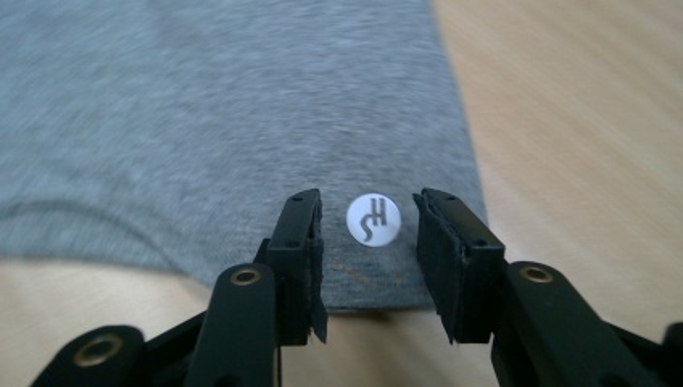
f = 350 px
How far from the hem at (379, 282) is the spot at (234, 36) (centimeters)? Answer in JSON. Answer: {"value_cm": 12.2}
Okay, the spot at (161, 104) versus the hem at (379, 282): which one's closer to the camera? Answer in JSON. Answer: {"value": "hem at (379, 282)"}
Between the spot at (161, 104) and the spot at (360, 124), what's the distance (centimeters)? Answer in JSON. Answer: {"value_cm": 8.3}
Looking at this photo, is the spot at (485, 312) or the spot at (360, 124) farther from where the picture was taken? Answer in JSON. Answer: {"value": "spot at (360, 124)"}
Distance of the spot at (656, 120) from the lens (centimeters)? Answer in JSON. Answer: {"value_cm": 15.5}
How far away does the spot at (395, 131) sit from the point where this was shot (centimeters)? Answer in JSON. Answer: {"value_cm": 13.5}
Say the depth of the spot at (617, 78). In centimeters, please. Answer in JSON. Answer: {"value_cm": 16.2}
Estimate the camera's range to the spot at (234, 36). In centimeters, please. Answer in JSON. Answer: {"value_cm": 15.5}
